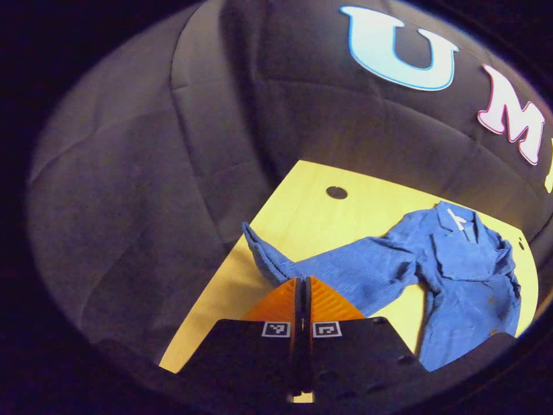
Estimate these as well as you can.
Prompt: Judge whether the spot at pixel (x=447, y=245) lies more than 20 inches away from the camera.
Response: No.

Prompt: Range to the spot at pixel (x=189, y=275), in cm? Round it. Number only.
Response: 67

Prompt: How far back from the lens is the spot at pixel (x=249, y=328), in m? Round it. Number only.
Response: 0.07

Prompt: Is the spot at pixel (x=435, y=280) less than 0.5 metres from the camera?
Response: Yes.

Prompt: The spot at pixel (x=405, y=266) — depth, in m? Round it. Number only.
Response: 0.25

